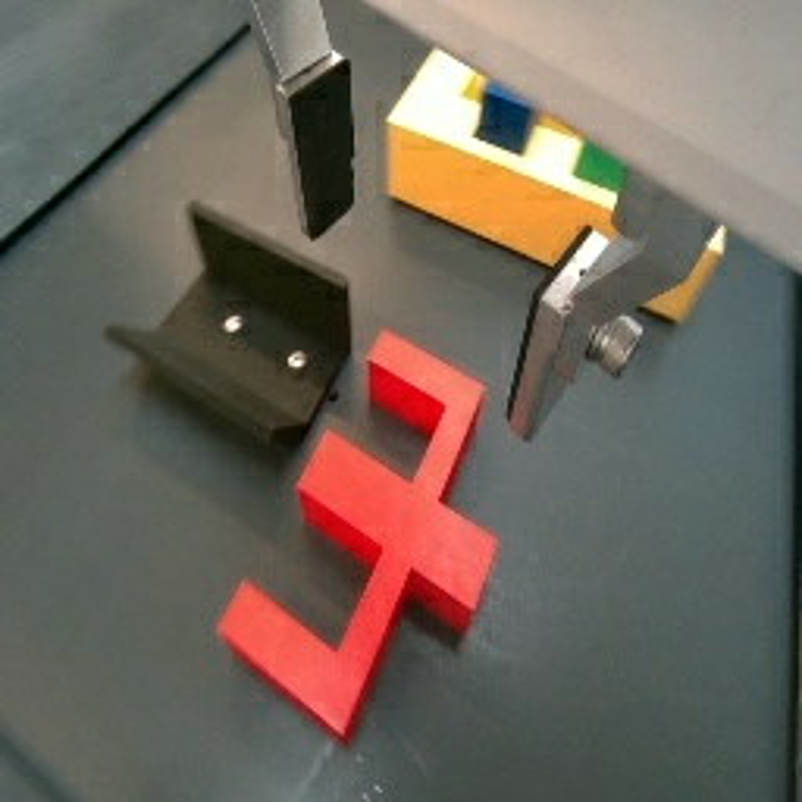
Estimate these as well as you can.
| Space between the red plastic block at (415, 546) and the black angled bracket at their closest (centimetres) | 2.0 cm |
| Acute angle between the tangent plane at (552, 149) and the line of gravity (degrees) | 88° |
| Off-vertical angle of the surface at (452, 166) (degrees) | 0° |
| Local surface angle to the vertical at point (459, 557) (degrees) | 89° |
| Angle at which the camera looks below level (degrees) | 55° |
